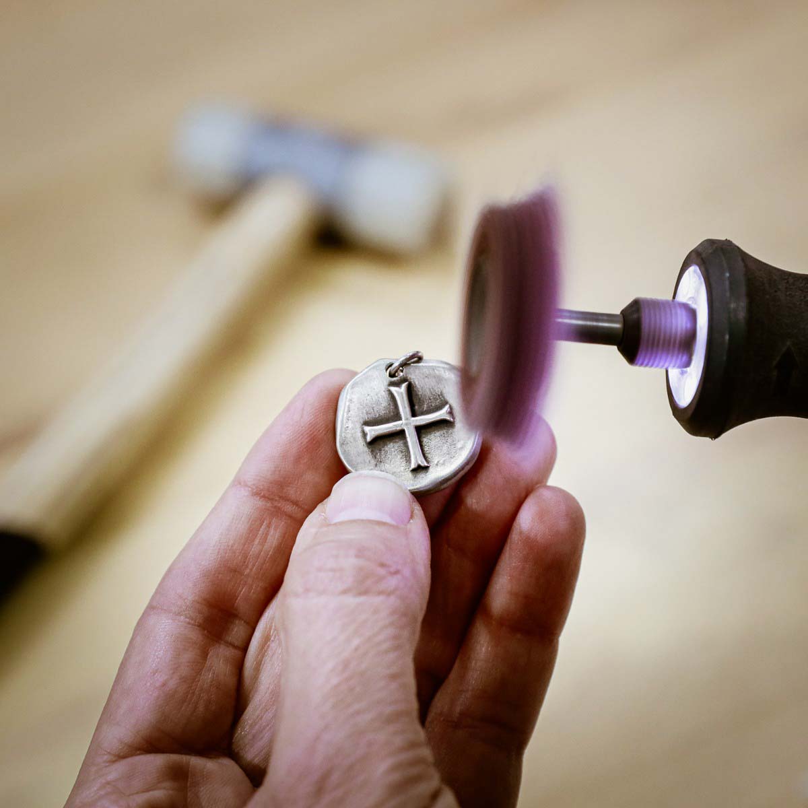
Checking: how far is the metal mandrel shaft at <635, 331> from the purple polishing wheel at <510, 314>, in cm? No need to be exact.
2 cm
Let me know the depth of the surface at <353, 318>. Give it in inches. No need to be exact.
12 in
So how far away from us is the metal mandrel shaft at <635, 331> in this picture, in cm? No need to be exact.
20 cm
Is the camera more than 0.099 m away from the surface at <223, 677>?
yes
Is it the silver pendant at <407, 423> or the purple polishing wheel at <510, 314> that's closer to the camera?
the purple polishing wheel
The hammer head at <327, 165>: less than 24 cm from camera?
no
